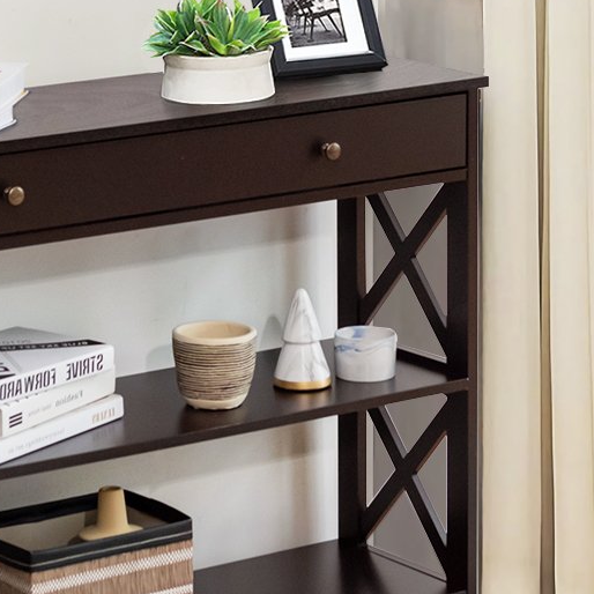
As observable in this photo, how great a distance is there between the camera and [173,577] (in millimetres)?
2941

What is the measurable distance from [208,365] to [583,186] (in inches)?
25.0

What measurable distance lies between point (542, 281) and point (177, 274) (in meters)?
0.57

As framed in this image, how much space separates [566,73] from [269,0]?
1.54 feet

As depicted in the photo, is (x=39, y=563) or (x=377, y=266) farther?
(x=377, y=266)

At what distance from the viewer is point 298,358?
3.06m

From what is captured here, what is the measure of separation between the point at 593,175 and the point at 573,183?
0.13 ft

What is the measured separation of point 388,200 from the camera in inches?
133

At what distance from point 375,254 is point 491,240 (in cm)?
30

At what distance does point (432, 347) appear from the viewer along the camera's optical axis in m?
3.43

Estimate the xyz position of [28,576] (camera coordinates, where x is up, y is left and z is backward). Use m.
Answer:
(-0.38, 0.36, -2.79)

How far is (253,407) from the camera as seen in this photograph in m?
3.01

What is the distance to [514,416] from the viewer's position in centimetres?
320

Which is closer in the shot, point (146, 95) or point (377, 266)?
point (146, 95)

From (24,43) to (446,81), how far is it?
2.04 feet

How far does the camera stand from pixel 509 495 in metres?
3.23

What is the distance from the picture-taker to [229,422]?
2929 mm

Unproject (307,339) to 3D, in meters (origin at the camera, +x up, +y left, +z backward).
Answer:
(-0.06, -0.02, -3.07)

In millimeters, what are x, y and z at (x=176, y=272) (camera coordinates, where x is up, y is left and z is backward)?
(38, 187, -3173)

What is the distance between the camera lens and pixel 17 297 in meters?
3.02
